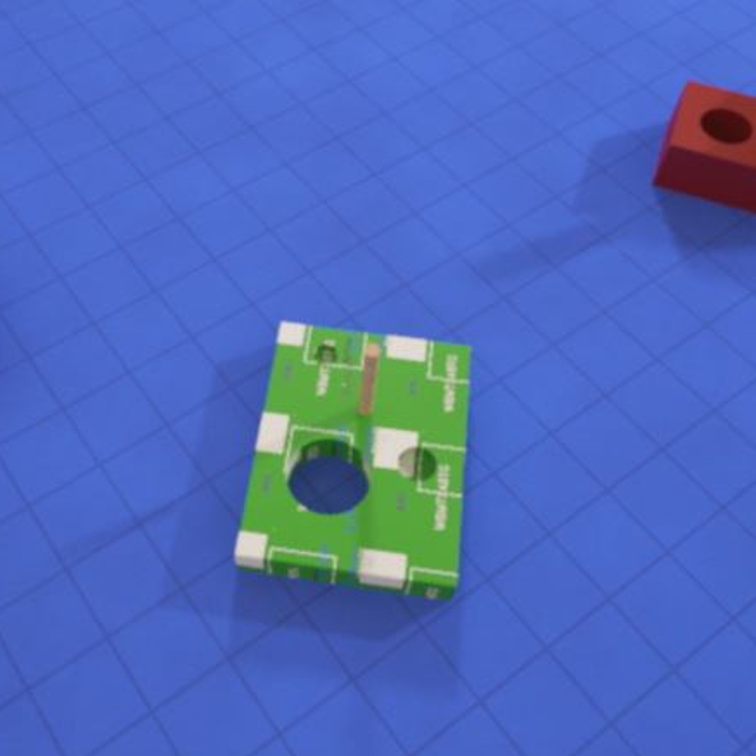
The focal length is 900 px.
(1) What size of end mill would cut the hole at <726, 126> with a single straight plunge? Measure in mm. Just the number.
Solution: 24
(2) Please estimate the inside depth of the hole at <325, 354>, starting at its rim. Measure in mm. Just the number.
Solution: 3
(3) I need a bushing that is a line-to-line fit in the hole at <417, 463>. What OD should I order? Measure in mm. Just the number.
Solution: 15
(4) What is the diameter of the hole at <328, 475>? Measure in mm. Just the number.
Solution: 32
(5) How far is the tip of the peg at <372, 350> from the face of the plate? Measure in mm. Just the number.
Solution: 41
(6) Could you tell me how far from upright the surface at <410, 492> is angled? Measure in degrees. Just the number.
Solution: 90
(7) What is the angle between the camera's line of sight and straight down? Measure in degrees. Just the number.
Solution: 33
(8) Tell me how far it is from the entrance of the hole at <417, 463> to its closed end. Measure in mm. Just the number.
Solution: 5
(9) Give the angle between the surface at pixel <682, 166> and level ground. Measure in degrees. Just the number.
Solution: 90
